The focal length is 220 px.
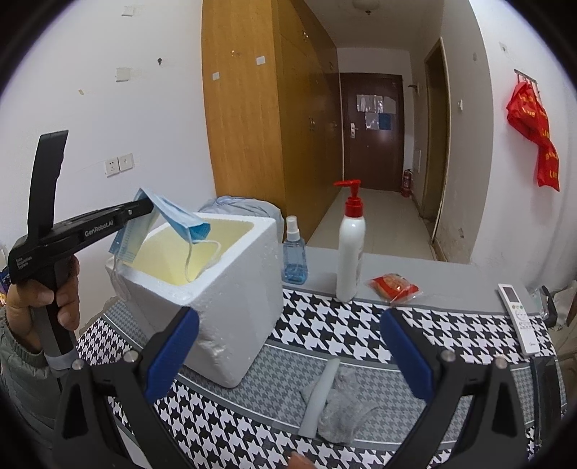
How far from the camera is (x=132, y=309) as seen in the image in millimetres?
231

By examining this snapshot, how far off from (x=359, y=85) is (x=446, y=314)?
3.768 meters

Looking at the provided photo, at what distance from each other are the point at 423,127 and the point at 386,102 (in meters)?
0.955

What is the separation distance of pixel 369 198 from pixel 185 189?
2.617 m

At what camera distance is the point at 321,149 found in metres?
2.194

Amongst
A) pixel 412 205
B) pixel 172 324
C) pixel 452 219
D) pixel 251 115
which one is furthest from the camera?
pixel 412 205

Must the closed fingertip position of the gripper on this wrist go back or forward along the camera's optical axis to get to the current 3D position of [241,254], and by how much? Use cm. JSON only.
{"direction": "forward", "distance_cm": 8.9}

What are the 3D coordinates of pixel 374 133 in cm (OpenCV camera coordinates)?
(140.0, -183.6, 309.0)

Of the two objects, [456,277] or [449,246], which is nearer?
[456,277]

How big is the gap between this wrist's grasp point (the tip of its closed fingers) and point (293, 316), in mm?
234

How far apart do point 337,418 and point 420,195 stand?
302.3 cm

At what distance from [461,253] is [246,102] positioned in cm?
176.3

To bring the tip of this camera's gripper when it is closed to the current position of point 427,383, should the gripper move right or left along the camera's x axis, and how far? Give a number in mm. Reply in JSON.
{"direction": "right", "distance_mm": 48}

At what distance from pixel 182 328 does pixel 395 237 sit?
229.3 cm

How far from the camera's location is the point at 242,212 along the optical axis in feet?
4.575

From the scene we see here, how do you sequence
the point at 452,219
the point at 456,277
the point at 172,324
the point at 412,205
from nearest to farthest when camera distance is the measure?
1. the point at 172,324
2. the point at 456,277
3. the point at 452,219
4. the point at 412,205

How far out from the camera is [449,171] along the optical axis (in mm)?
1436

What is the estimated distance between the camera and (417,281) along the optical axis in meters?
0.386

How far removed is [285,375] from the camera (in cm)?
25.4

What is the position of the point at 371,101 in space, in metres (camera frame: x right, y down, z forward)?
(1.333, -2.316, 2.833)

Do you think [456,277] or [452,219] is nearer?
[456,277]

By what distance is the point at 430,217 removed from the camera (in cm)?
237.3

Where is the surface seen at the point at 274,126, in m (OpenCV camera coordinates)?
(-0.092, -0.746, 1.241)

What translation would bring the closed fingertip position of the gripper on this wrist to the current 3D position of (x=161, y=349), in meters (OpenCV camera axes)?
(-0.052, 0.005, -0.059)

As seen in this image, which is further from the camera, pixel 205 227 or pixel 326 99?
pixel 326 99

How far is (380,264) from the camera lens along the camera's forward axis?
449mm

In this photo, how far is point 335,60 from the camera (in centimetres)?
253.0
